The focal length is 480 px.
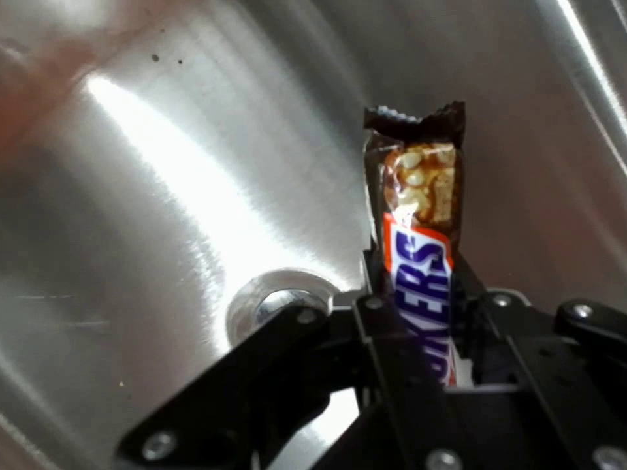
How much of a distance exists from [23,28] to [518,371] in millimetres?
224

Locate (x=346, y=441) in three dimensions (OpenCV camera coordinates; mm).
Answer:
(6, 34, 80)

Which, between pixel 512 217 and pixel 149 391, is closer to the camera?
pixel 512 217

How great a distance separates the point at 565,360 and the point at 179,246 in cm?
18.4

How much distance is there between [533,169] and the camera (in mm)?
195

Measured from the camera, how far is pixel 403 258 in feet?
0.474

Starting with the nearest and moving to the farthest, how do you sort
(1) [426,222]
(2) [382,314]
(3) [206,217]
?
(2) [382,314], (1) [426,222], (3) [206,217]

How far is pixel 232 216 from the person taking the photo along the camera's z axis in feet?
0.742

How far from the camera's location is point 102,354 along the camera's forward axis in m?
0.260

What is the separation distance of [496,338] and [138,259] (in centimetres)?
18.4

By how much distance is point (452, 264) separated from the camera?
14.3 centimetres

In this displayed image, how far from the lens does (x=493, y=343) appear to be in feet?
0.365

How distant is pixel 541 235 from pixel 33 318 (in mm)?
255

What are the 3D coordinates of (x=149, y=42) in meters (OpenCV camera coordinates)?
(-0.068, -0.080, 0.200)

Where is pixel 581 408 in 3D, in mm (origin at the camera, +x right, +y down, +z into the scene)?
(45, 29, 79)

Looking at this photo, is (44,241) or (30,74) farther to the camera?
(44,241)

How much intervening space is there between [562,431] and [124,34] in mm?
206

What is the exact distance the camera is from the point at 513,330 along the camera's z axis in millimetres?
109

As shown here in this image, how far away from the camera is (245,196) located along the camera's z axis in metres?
0.221

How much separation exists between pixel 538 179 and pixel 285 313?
5.22 inches

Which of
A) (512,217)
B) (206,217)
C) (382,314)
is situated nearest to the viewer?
(382,314)

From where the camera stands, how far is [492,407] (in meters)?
0.089

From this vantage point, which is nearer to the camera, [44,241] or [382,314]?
[382,314]
